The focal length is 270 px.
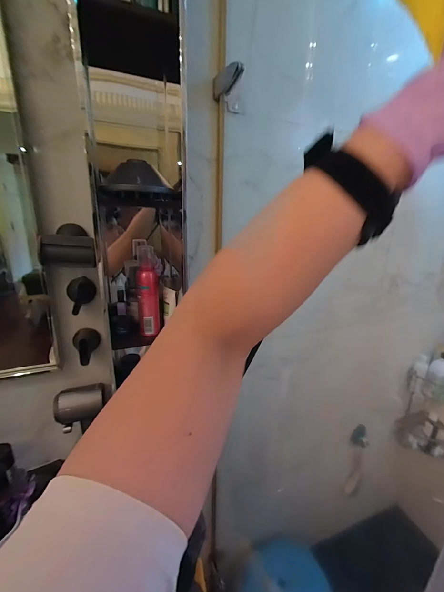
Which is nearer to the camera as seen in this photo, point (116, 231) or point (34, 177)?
point (34, 177)

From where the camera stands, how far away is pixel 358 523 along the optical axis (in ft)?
3.890

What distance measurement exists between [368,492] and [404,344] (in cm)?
67.3

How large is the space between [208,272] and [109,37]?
52.6 cm

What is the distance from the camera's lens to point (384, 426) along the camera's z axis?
46.87 inches

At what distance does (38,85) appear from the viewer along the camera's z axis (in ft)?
1.582

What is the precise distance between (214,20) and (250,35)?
0.259ft

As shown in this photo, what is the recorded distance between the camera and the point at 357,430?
1160 mm

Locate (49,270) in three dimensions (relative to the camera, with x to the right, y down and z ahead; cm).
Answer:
(-35.4, -5.3, 54.6)

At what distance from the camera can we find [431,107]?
0.143 metres

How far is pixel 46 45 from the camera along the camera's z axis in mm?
469

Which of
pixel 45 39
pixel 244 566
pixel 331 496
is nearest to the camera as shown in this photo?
pixel 45 39

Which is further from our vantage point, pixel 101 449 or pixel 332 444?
pixel 332 444

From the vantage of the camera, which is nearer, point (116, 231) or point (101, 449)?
point (101, 449)

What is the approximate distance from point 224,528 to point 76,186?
1.271m

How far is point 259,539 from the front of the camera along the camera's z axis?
3.606ft

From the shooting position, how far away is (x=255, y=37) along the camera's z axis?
565mm

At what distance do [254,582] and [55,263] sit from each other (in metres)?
1.323

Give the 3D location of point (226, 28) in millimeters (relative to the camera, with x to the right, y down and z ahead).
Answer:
(9, -548, 544)

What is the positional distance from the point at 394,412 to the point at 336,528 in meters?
0.579

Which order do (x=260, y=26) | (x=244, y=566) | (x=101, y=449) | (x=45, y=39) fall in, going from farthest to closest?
(x=244, y=566) → (x=260, y=26) → (x=45, y=39) → (x=101, y=449)

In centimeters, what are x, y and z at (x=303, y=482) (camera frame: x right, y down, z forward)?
(34.7, 79.1, 113.0)

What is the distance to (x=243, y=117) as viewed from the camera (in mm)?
614
